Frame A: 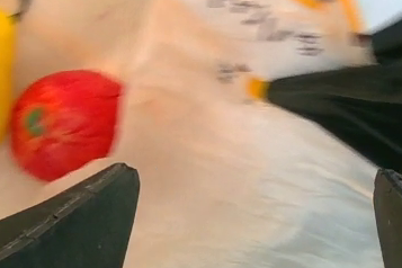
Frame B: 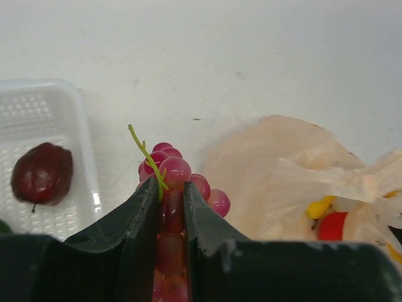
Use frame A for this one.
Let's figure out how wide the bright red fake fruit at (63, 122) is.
My estimate is 53mm.
